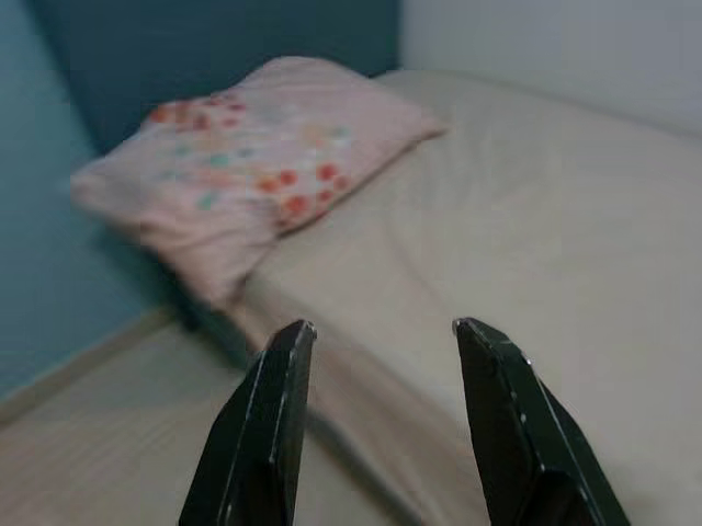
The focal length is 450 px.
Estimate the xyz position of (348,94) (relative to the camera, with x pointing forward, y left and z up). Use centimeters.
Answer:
(86.6, 0.7, 32.5)

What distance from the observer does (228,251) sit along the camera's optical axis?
0.644 meters

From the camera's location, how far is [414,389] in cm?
51.6

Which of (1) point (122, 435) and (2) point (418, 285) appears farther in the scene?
(1) point (122, 435)

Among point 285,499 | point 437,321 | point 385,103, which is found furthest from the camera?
point 385,103

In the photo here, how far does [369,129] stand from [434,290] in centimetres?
36.0

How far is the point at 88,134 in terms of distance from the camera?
0.854m

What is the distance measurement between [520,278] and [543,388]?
22.51 inches

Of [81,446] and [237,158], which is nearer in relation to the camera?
[237,158]

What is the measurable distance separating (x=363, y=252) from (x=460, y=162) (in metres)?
0.313

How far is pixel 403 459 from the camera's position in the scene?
0.554 meters

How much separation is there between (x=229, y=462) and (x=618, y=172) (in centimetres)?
93.9

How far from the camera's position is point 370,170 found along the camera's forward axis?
0.810m

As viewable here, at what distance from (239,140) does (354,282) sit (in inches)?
11.83

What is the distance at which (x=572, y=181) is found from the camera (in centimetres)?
80.9

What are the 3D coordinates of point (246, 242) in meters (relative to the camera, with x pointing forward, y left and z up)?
(0.661, 0.156, 0.028)

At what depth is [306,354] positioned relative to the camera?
0.104 metres

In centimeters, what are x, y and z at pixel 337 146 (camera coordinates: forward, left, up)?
(77.0, 2.6, 20.0)

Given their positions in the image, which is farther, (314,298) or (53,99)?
(53,99)

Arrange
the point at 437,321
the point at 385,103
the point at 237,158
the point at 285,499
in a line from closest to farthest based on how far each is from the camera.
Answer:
the point at 285,499, the point at 437,321, the point at 237,158, the point at 385,103

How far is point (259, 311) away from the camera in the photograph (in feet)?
2.216

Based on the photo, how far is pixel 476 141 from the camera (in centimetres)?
90.7

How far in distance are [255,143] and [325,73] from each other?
0.977 feet
